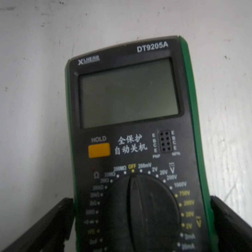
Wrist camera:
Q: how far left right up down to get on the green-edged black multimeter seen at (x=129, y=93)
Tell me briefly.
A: Move the gripper 0.007 m left and 0.063 m up.
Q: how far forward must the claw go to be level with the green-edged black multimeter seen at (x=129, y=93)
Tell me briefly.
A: It's 0.026 m.
